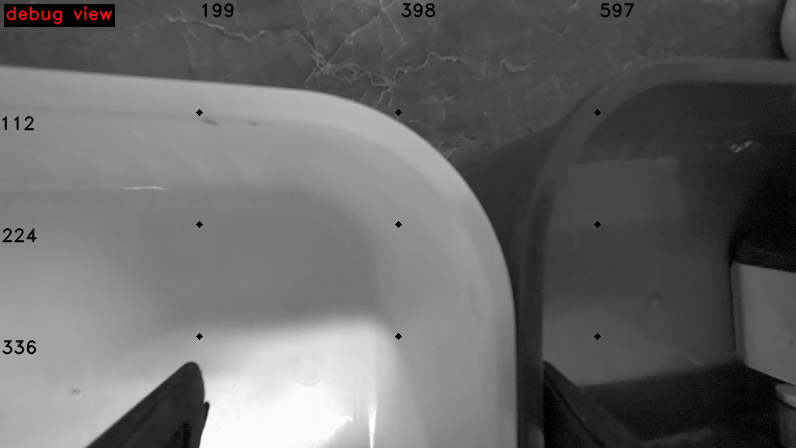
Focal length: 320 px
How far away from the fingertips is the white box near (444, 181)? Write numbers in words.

six centimetres

